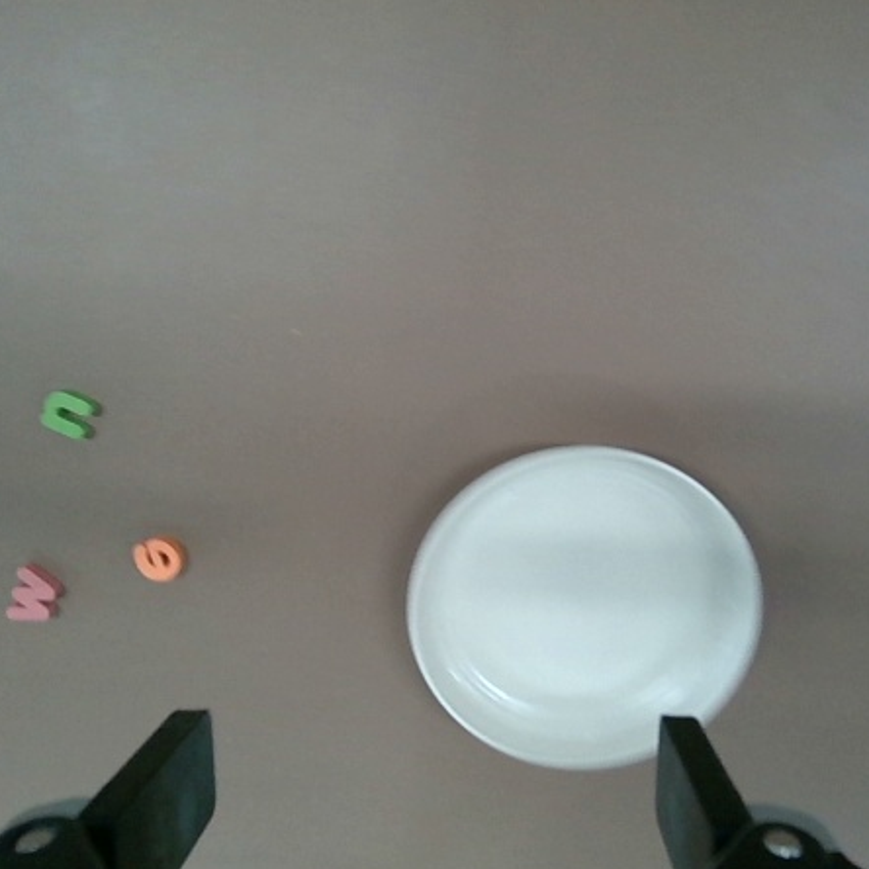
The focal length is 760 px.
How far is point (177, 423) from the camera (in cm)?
42.5
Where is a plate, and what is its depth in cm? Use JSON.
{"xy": [586, 582], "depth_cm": 44.4}
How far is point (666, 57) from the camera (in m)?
0.377
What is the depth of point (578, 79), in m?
0.379
